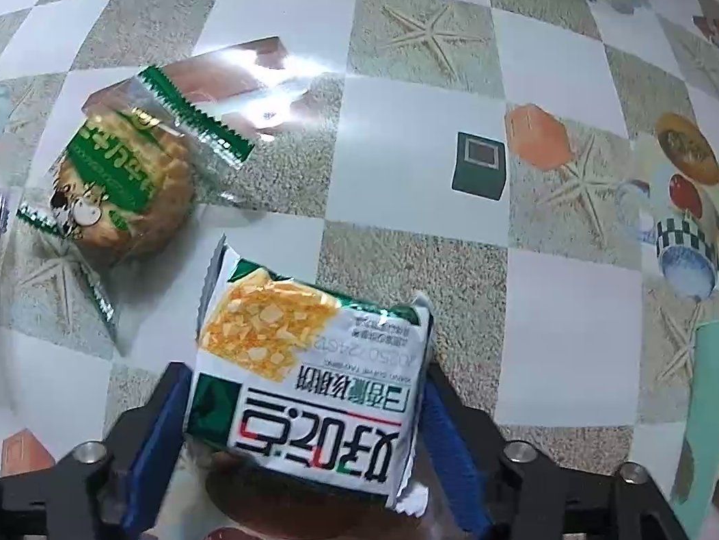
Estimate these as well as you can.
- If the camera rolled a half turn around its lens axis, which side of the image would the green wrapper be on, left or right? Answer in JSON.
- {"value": "right"}
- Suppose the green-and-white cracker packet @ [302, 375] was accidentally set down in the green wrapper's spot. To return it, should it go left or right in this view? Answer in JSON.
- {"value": "right"}
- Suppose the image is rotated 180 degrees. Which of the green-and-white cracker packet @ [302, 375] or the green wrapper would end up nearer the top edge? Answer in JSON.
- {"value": "the green-and-white cracker packet"}
